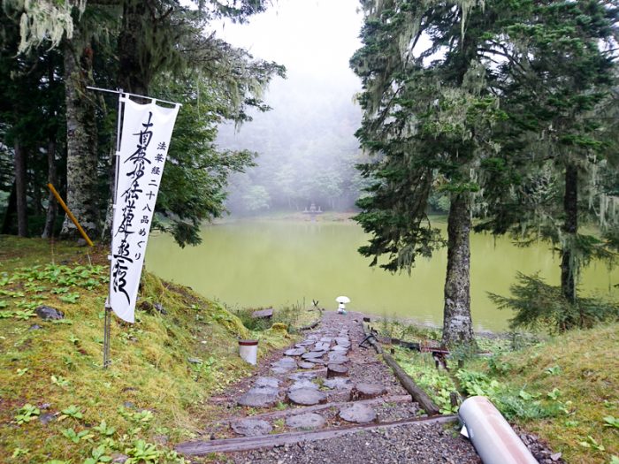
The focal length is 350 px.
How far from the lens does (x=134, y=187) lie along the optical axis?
10.3 ft

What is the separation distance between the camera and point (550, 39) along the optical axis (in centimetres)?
473

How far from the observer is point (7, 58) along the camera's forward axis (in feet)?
21.3

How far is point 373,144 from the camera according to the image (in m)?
6.24

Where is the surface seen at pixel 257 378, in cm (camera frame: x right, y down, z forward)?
(-64, 181, 434)

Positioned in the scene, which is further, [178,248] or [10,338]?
[178,248]

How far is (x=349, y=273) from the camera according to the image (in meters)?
17.8

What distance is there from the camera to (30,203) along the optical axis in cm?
1095

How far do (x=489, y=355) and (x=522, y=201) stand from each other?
3220 mm

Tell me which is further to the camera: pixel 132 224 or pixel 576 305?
pixel 576 305

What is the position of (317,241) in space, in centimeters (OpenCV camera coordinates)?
(76, 88, 3181)

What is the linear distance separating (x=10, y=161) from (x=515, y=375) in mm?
14289

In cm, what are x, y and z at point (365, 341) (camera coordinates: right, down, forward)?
(103, 201, 643)

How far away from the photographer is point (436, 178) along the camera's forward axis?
660cm

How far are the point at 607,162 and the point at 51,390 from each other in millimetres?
8845

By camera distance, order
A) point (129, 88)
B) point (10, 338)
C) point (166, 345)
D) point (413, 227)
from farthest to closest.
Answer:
point (413, 227), point (129, 88), point (166, 345), point (10, 338)

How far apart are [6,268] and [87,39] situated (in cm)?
387

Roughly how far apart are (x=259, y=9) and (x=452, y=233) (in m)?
5.01

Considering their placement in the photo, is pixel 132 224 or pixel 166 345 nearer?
pixel 132 224

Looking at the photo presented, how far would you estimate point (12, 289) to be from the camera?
12.8 feet

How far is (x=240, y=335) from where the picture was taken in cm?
582

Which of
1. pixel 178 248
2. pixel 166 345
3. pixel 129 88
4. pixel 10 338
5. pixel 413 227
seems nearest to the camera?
pixel 10 338

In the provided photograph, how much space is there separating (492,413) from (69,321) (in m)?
3.69
